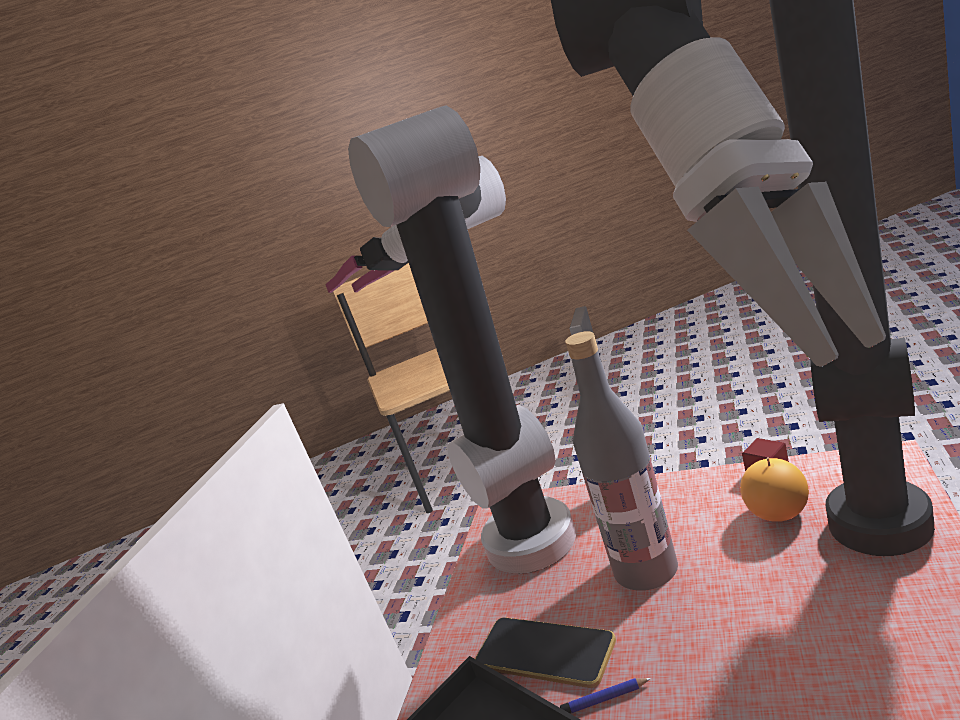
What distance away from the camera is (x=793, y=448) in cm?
233.6

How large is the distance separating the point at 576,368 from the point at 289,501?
0.559m

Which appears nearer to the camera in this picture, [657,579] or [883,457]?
[883,457]

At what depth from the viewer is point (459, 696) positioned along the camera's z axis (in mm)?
740

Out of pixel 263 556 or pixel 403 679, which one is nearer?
pixel 263 556

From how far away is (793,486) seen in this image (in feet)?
2.616

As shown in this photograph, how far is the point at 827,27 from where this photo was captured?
55.3cm

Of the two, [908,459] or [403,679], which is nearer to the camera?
[908,459]

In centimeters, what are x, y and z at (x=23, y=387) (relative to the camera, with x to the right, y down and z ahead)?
(-195.3, 11.8, 303.2)

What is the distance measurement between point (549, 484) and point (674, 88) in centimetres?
225.6

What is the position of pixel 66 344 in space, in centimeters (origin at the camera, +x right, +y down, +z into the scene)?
(-176.8, -6.6, 303.0)

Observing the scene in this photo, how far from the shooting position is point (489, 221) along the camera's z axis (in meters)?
3.376

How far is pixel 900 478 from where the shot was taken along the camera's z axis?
0.722m

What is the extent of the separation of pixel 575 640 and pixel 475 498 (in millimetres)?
212

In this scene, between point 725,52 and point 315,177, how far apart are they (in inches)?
113.46

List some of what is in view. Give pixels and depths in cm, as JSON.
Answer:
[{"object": "bottle", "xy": [619, 476], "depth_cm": 74.2}, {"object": "phone", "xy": [548, 651], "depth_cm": 75.0}]

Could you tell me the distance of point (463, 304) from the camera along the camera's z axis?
0.760 m

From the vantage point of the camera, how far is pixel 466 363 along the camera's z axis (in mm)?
790
